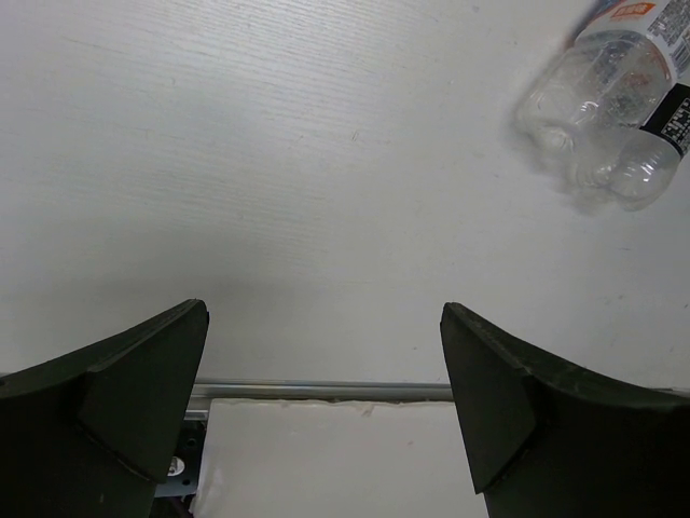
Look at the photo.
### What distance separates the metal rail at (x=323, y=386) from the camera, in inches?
14.4

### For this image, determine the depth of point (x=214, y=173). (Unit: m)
0.282

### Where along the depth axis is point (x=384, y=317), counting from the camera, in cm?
35.7

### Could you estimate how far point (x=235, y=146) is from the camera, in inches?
11.0

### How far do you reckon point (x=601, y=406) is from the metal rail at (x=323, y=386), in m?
0.320

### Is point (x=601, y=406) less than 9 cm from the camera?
Yes

